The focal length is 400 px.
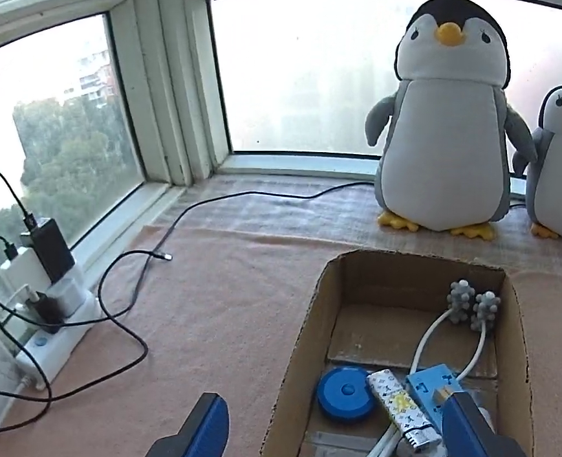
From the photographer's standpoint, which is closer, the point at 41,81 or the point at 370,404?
the point at 370,404

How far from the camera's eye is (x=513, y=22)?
43.4 cm

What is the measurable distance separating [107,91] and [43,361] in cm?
40.6

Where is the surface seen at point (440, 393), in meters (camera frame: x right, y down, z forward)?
(0.117, 0.120, 0.259)

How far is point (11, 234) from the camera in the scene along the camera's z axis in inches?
15.13

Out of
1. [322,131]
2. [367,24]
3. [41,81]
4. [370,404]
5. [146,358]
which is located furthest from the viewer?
[322,131]

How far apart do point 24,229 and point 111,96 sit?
27.0 centimetres

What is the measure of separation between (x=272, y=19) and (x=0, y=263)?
49.9 centimetres

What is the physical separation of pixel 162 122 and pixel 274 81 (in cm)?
19.2

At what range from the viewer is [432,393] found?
0.868ft

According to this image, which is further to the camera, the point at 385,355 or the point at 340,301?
the point at 340,301

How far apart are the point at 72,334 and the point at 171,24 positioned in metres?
0.462

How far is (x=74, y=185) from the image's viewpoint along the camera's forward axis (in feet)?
1.726

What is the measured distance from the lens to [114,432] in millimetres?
306

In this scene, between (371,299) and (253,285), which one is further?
(253,285)

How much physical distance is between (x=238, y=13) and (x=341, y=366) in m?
0.542

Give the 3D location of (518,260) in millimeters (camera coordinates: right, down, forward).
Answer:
(289, 31, 427)

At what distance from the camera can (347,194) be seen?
599 mm

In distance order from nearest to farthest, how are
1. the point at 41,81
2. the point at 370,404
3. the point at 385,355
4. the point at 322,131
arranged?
the point at 370,404
the point at 385,355
the point at 41,81
the point at 322,131

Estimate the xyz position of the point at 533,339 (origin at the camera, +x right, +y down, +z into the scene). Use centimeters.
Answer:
(24.8, 10.2, 32.4)

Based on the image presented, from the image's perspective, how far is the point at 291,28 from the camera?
1.851 ft

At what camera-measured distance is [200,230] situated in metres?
0.563

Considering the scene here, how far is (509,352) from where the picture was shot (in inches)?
10.76
